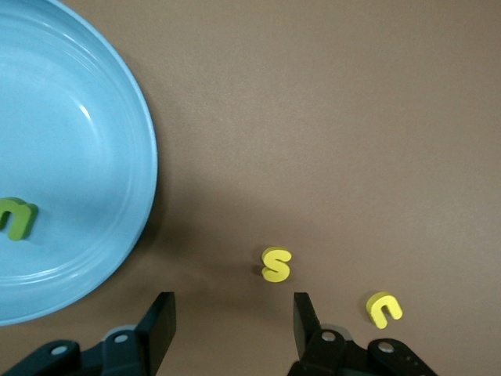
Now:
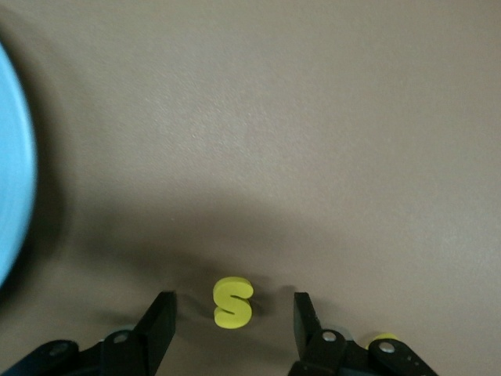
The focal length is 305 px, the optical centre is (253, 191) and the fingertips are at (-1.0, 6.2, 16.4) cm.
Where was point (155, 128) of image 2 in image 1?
[226, 140]
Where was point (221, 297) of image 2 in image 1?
[268, 260]
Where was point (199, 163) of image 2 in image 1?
[255, 165]
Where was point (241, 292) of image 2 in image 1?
[282, 257]
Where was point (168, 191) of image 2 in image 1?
[233, 185]
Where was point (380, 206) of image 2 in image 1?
[383, 199]
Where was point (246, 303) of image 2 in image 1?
[285, 265]
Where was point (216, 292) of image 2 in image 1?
[265, 257]
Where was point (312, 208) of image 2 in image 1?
[334, 199]
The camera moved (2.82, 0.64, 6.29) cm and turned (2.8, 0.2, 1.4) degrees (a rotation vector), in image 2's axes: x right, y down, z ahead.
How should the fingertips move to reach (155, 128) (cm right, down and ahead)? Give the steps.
In image 1: (226, 140)
Lens distortion: small
Without the rotation = (226, 140) rotated by (-2.8, -0.2, -1.4) degrees = (224, 156)
Disparity in x = 224 - 155 = 69 px
Pixels from centre = 224 - 253 = -29 px
Depth = (focal length * move right - pixels from centre * move ahead) / disparity = (305 * 2.82 - (-29) * 6.29) / 69 = (860.1 - (-182.41)) / 69 = 1042.51 / 69 = 15.1 cm
Right of the camera = (x - centre x) * depth / focal length = (155 - 253) * 15.1 / 305 = -4.9 cm
Down from the camera = (y - centre y) * depth / focal length = (128 - 191) * 15.1 / 305 = -3.1 cm
From the fingertips = (right, down, depth) - fingertips = (-4.9, -3.1, 15.1) - (-1.0, 6.2, 16.4) = (-3.9, -9.3, -1.3) cm
Between the fingers? no
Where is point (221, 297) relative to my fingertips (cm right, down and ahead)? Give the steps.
In image 1: (268, 260)
Lens distortion: small
Without the rotation = (268, 260) rotated by (-2.8, -0.2, -1.4) degrees = (269, 275)
Disparity in x = 269 - 221 = 48 px
Pixels from centre = 269 - 253 = 16 px
Depth = (focal length * move right - pixels from centre * move ahead) / disparity = (305 * 2.82 - 16 * 6.29) / 48 = (860.1 - 100.64) / 48 = 759.46 / 48 = 15.8 cm
Right of the camera = (x - centre x) * depth / focal length = (221 - 253) * 15.8 / 305 = -1.7 cm
Down from the camera = (y - centre y) * depth / focal length = (297 - 191) * 15.8 / 305 = 5.5 cm
From the fingertips = (right, down, depth) - fingertips = (-1.7, 5.5, 15.8) - (-1.0, 6.2, 16.4) = (-0.7, -0.7, -0.6) cm
Between the fingers? yes
